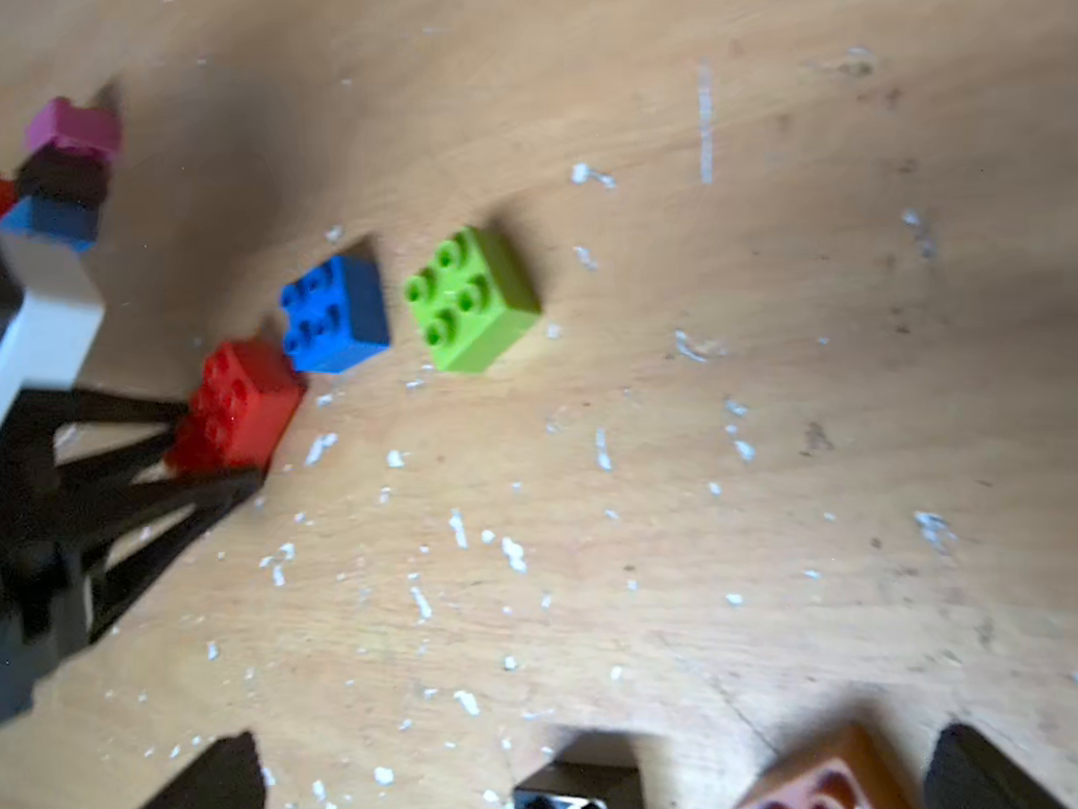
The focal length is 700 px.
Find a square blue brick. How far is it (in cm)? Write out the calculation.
Position in the image: (338, 327)
Opposite edges: (287, 324), (383, 304)
Size in pixels = sqrt((383 - 287)^2 + (324 - 304)^2) = 98 px
Physical size: about 3.7 cm
Distance from the camera = focal length * physical size / size in pixels = 700 * 3.7 / 98 = 26.4 cm
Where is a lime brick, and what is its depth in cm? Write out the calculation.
Position in the image: (470, 296)
Opposite edges: (420, 327), (523, 272)
Size in pixels = sqrt((523 - 420)^2 + (327 - 272)^2) = 117 px
Physical size: about 3.6 cm
Distance from the camera = focal length * physical size / size in pixels = 700 * 3.6 / 117 = 21.5 cm
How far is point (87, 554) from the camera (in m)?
0.244
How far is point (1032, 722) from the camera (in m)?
0.147
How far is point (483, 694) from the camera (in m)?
0.225
